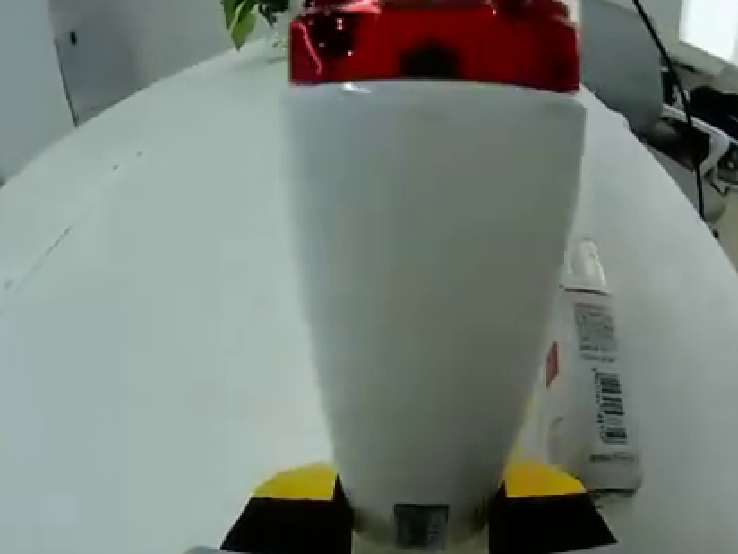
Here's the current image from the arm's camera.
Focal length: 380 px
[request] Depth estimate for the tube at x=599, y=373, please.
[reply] Roughly 4 inches.
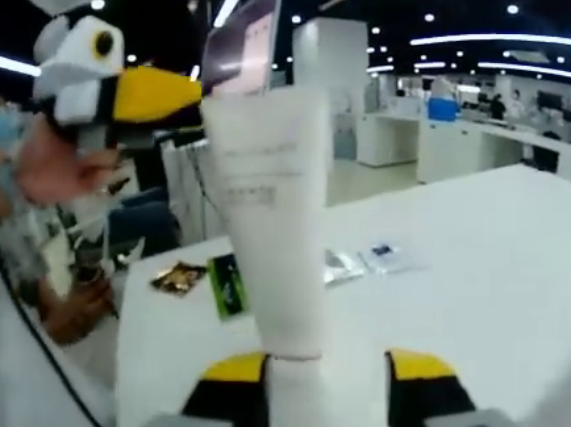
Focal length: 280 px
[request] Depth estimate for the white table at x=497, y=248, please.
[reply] Roughly 11 inches.
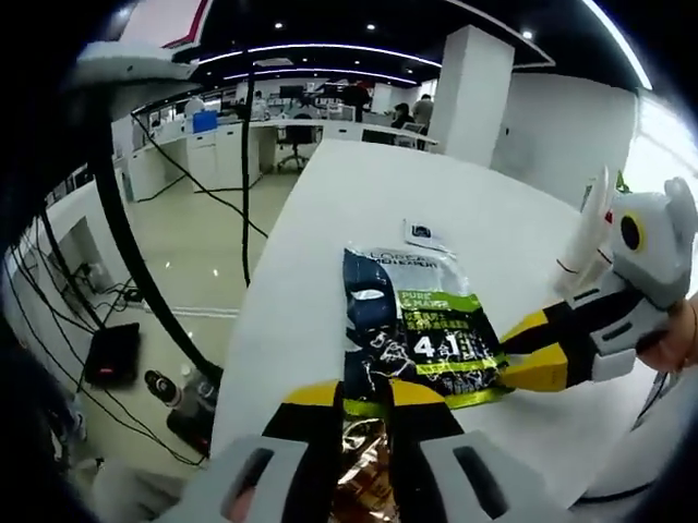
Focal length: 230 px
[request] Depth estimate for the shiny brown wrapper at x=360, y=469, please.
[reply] Roughly 3 inches.
